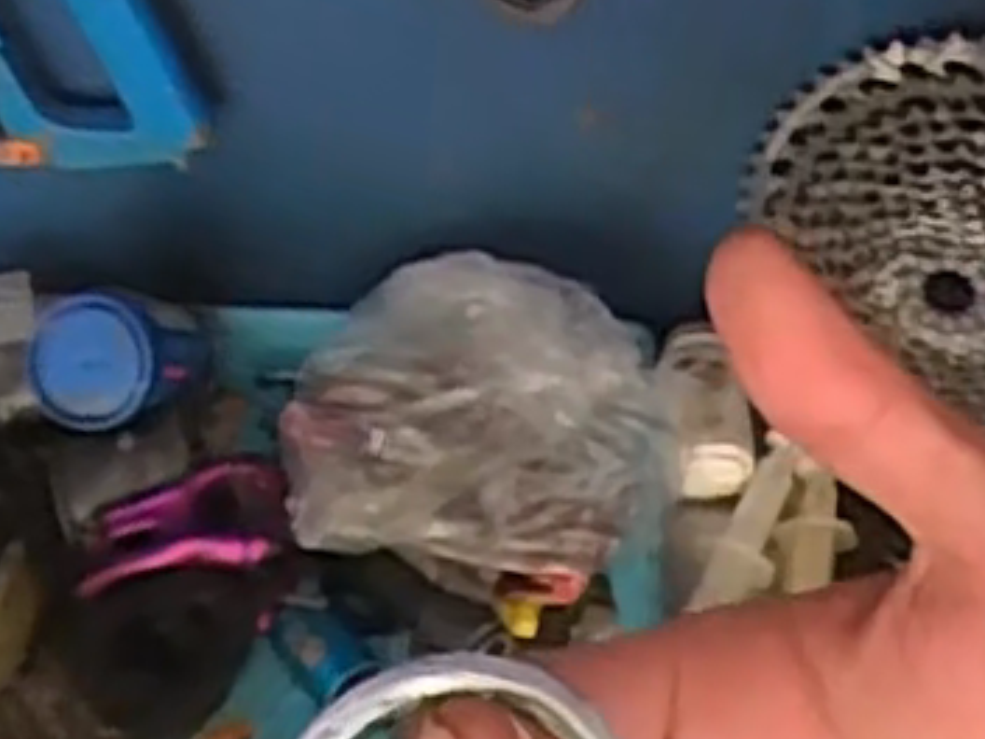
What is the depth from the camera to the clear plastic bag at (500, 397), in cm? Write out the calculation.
Edges: (279, 423), (670, 423)
True span across the line of sight ≈ 16.5 cm
Span in pixels = 670 - 279 = 391 px
Focal length ≈ 1690 px
Depth = focal length · true span / span in pixels = 1690 · 16.5 / 391 = 71.3 cm
